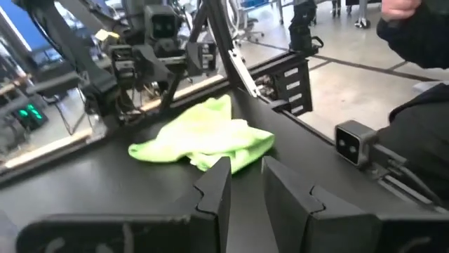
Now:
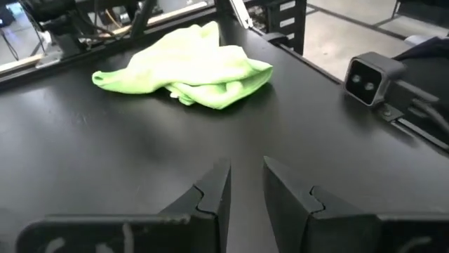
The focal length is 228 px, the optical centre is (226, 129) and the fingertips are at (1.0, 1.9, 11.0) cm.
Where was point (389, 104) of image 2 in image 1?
[376, 162]
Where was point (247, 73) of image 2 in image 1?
[251, 142]
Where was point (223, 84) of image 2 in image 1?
[232, 152]
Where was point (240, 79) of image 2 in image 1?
[246, 148]
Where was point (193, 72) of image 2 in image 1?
[209, 142]
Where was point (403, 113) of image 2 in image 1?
[386, 171]
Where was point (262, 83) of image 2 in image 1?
[264, 150]
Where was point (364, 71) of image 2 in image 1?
[346, 137]
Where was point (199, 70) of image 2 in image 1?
[214, 140]
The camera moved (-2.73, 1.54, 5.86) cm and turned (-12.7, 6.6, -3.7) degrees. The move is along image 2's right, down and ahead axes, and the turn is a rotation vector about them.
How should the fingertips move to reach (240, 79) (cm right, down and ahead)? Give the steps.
In image 1: (246, 148)
Lens distortion: small
Corrected for the turn = (246, 148) rotated by (12.7, -6.6, 3.7) degrees = (220, 98)
Parallax in x = 220 - 240 = -20 px
Pixels from centre = 220 - 226 = -6 px
Depth = (focal length · move right - pixels from centre · move ahead) / parallax = (228 · (-2.73) - (-6) · 5.86) / (-20) = (-622.44 - (-35.16)) / (-20) = -587.28 / (-20) = 29.4 cm
Right of the camera = (x - centre x) · depth / focal length = (240 - 226) · 29.4 / 228 = 1.8 cm
Down from the camera = (y - centre y) · depth / focal length = (79 - 129) · 29.4 / 228 = -6.4 cm
Offset = (right, down, depth) - fingertips = (1.8, -6.4, 29.4) - (1.0, 1.9, 11.0) = (0.8, -8.3, 18.4) cm
If I closed now, would that point be between the fingertips? no
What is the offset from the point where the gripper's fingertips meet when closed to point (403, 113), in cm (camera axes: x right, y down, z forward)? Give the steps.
In image 1: (386, 171)
Lens distortion: small
Corrected for the turn = (386, 171) rotated by (12.7, -6.6, 3.7) degrees = (346, 127)
Parallax in x = 346 - 403 = -57 px
Pixels from centre = 346 - 226 = 120 px
Depth = (focal length · move right - pixels from centre · move ahead) / parallax = (228 · (-2.73) - 120 · 5.86) / (-57) = (-622.44 - 703.2) / (-57) = -1325.64 / (-57) = 23.3 cm
Right of the camera ≈ 18.4 cm
Down from the camera ≈ -1.6 cm
Offset = (right, down, depth) - fingertips = (18.4, -1.6, 23.3) - (1.0, 1.9, 11.0) = (17.4, -3.5, 12.3) cm
If I closed now, would that point be between the fingertips? no
